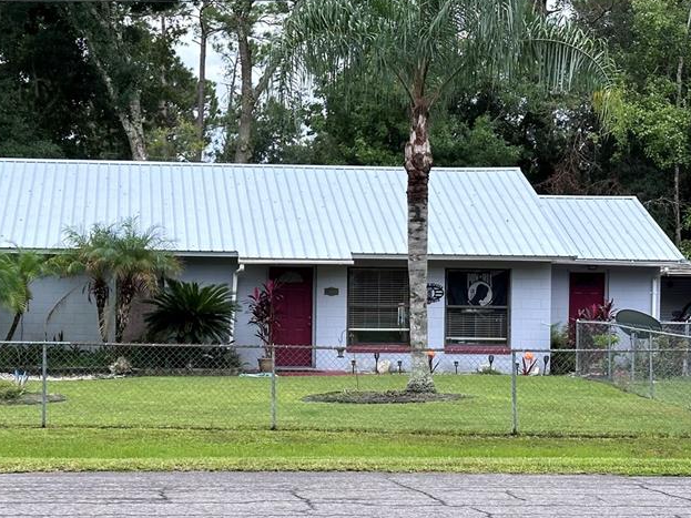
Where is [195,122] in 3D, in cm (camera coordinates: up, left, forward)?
(651, 714, 5261)

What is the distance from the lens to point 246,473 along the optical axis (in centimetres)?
1198

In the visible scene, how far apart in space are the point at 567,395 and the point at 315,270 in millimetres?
8021

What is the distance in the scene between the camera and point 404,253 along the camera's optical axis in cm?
2586

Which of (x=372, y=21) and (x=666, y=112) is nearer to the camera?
(x=372, y=21)

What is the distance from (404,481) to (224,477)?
1898 millimetres

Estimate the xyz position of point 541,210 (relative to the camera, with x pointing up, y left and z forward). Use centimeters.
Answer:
(126, -507, 2913)

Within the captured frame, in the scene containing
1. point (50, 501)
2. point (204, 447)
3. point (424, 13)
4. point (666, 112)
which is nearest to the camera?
point (50, 501)

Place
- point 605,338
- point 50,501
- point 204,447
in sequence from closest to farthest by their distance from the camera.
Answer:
1. point 50,501
2. point 204,447
3. point 605,338

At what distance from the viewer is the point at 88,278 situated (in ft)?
82.0

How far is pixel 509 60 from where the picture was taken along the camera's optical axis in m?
18.6

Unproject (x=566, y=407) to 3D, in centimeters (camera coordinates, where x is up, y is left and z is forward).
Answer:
(-241, -357, 1817)

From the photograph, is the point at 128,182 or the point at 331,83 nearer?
the point at 331,83

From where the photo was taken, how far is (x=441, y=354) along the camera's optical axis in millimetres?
25948

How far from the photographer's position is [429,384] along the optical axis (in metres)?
18.8

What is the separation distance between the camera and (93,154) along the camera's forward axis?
4267 cm

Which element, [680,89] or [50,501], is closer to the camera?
[50,501]

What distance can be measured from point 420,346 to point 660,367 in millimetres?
4391

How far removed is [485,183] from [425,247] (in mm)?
12060

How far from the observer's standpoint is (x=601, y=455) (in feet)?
47.5

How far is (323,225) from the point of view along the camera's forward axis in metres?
27.3

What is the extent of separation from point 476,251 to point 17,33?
20.6 meters

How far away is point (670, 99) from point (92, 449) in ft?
96.1
